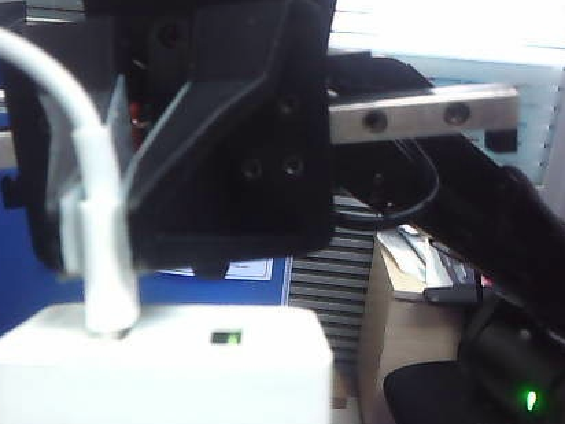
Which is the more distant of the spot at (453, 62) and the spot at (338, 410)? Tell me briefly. The spot at (338, 410).
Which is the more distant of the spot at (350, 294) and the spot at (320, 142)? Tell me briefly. The spot at (350, 294).
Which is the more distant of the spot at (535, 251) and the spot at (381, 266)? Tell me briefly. The spot at (381, 266).
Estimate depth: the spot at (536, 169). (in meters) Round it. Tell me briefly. 2.0 metres.
